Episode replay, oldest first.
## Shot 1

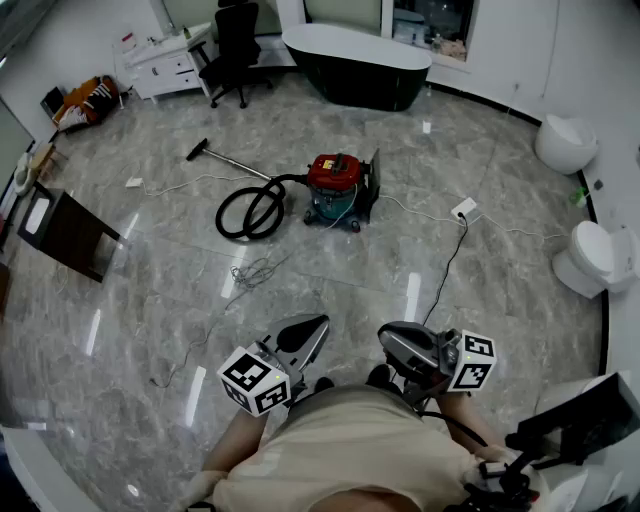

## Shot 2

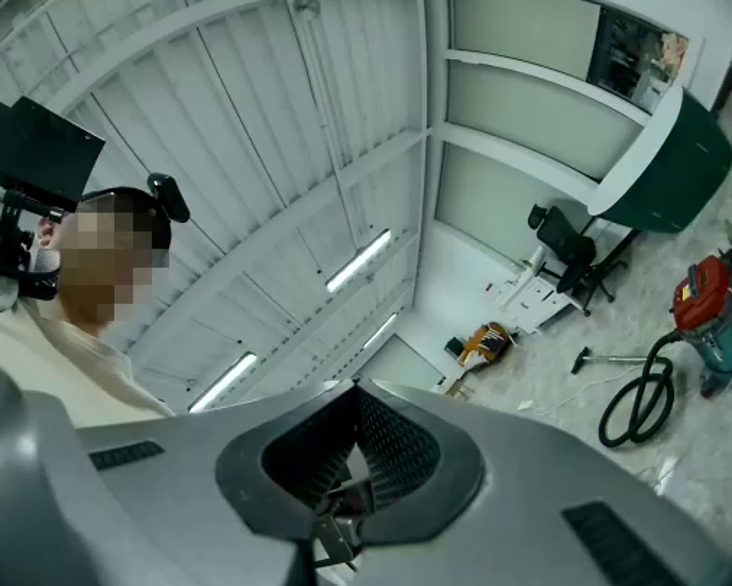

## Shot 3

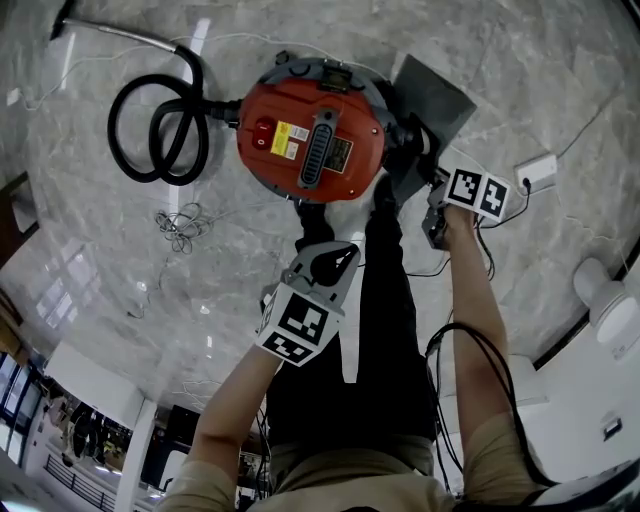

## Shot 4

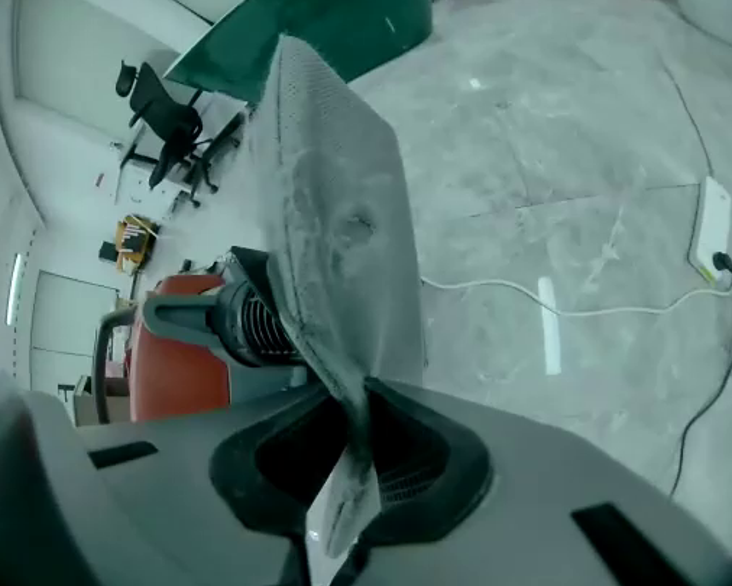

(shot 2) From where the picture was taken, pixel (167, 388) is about 2.0 m away.
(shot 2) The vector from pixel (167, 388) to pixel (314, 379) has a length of 3.2 m.
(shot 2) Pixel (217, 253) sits 1.7 m from the camera.
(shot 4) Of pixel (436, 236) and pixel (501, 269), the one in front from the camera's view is pixel (501, 269).
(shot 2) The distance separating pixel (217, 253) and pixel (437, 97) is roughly 3.0 m.
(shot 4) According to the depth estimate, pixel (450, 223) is 0.4 m from the camera.
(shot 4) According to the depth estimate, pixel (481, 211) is 0.4 m from the camera.
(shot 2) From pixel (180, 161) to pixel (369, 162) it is 1.8 m.
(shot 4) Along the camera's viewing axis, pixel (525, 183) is 0.4 m out.
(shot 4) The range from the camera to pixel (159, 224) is 2.6 m.
